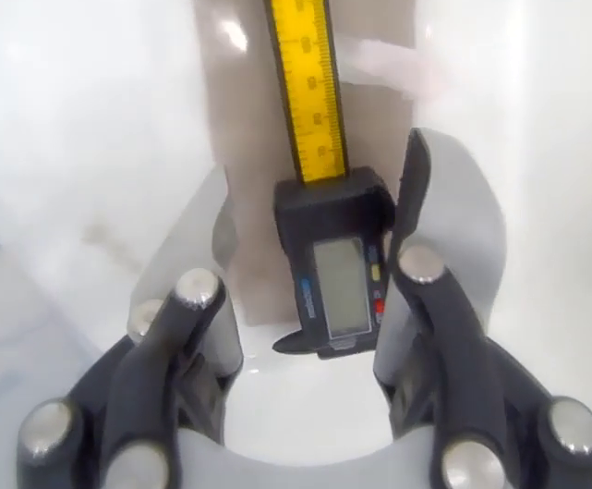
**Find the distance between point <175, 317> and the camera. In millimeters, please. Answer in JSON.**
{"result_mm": 86}

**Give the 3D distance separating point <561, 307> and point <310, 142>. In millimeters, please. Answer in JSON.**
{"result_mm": 136}

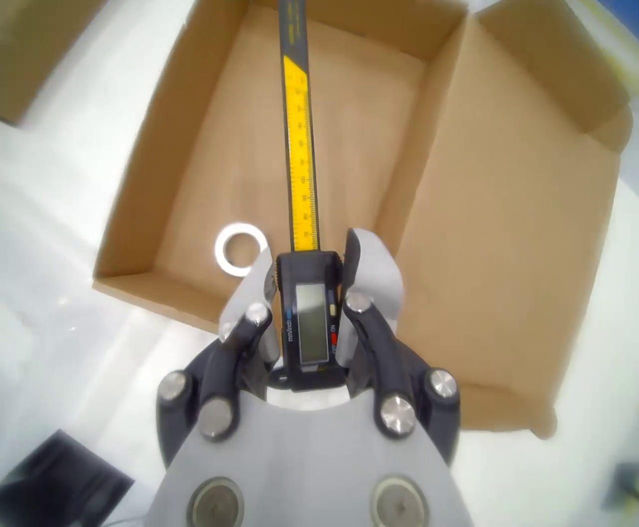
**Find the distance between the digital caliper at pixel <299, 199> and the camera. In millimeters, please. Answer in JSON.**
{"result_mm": 122}

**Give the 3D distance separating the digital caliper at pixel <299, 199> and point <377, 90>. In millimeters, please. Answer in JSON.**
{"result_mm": 200}

